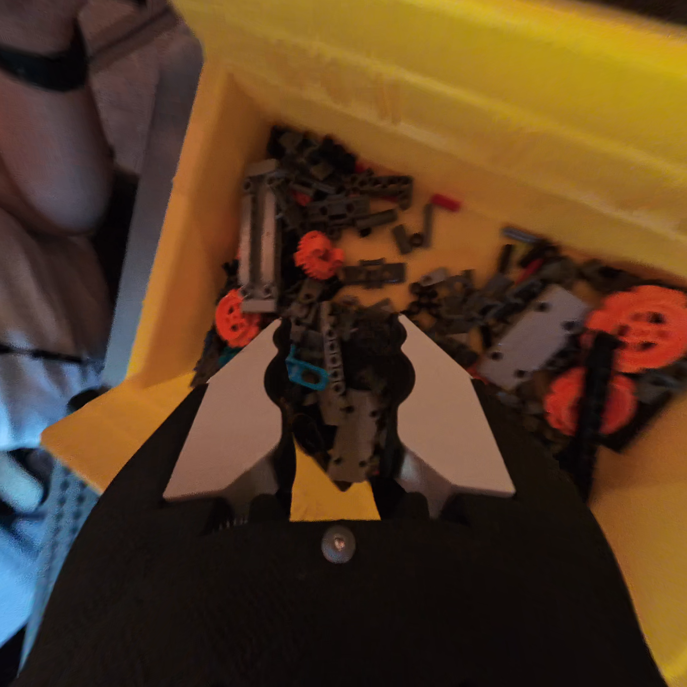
[request] distance camera pixel x=568, y=249
Reply in plain English.
[reply] Its depth is about 14.8 cm.
[request] Which is nearer to us in this shot, pixel x=556, y=336 or pixel x=281, y=205? Reply in plain English.
[reply] Going with pixel x=556, y=336.
[request] Estimate depth: pixel x=67, y=47. Reply in plain English.
[reply] Close to 19.9 cm.
[request] which is deeper pixel x=442, y=447 or pixel x=363, y=350
Reply in plain English.
[reply] That would be pixel x=363, y=350.
